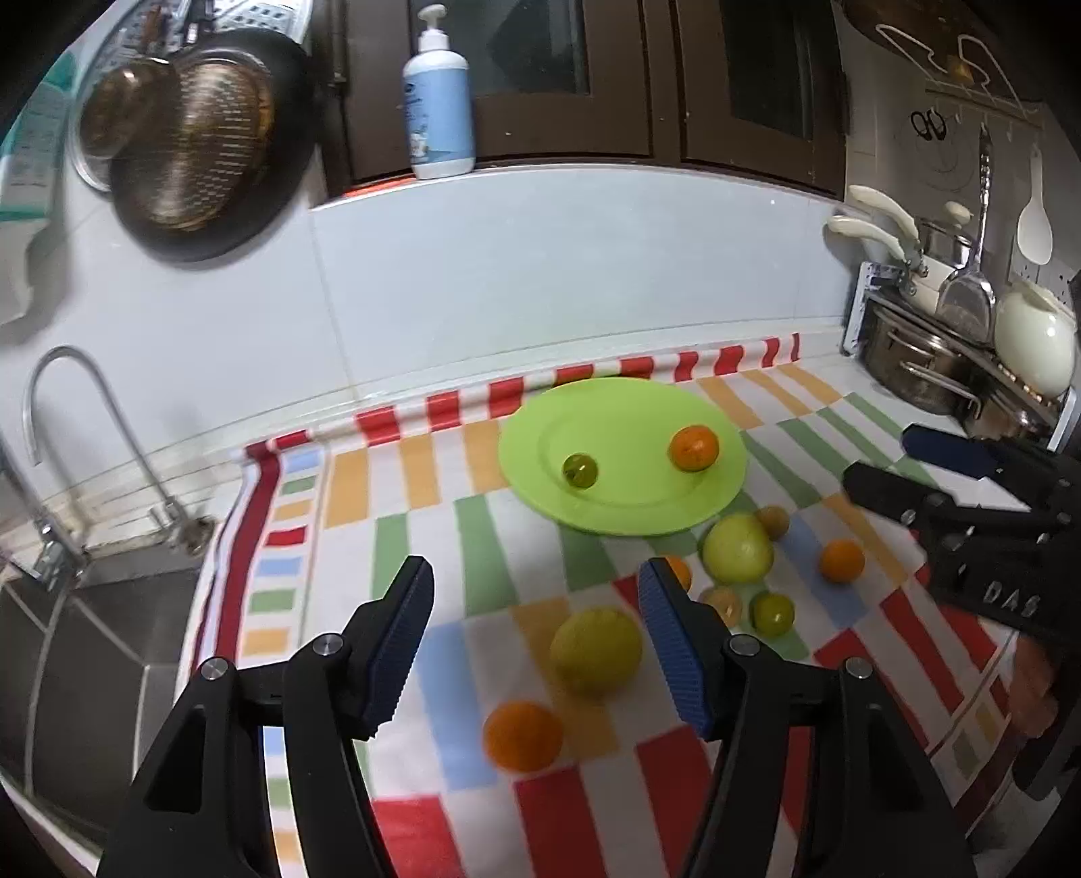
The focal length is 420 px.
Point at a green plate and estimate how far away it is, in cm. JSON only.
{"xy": [625, 422], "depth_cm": 39.9}
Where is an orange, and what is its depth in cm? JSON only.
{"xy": [523, 733], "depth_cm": 16.3}
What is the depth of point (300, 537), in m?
0.312
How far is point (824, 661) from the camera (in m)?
0.195
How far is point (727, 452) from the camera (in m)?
0.338
